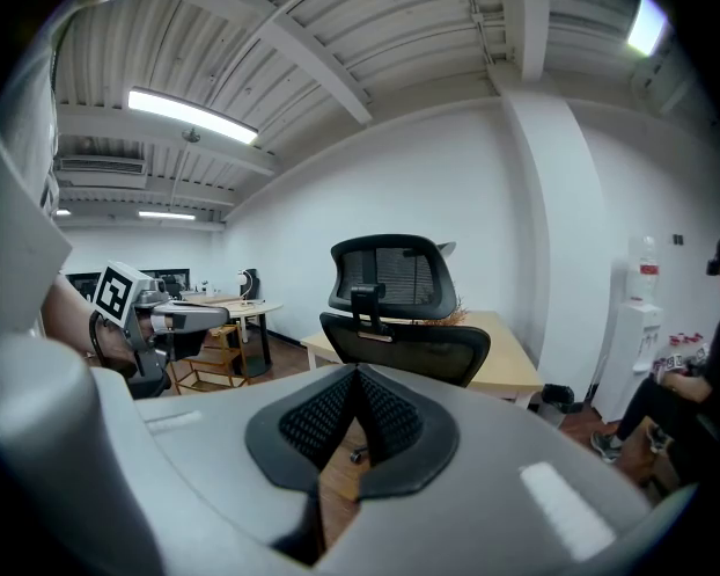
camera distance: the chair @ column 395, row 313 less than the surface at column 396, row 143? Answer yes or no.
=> yes
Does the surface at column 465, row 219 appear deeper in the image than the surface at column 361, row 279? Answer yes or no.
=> yes
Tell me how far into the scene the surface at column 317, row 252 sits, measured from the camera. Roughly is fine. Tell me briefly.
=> 2.0 m or so.
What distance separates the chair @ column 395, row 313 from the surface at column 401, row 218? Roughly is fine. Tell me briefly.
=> About 1.3 m, straight-line.
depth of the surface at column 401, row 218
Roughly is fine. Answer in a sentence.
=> It's 1.5 m away.
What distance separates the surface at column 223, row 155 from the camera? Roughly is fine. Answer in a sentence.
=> It's 1.5 m away.
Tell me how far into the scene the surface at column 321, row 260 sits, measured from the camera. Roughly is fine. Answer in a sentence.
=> The camera is 2.0 m from the surface at column 321, row 260.
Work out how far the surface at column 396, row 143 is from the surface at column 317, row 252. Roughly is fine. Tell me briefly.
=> Approximately 1.5 m.
